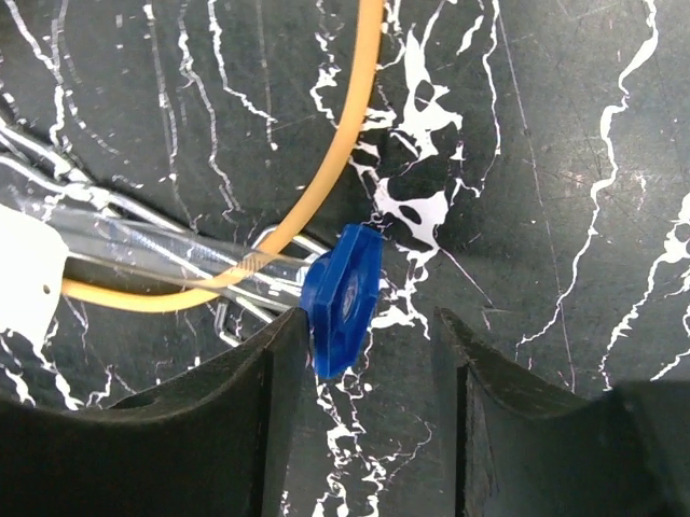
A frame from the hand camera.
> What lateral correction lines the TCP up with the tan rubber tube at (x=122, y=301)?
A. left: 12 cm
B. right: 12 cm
A
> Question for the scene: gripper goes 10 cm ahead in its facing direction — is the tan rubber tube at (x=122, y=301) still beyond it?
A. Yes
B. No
B
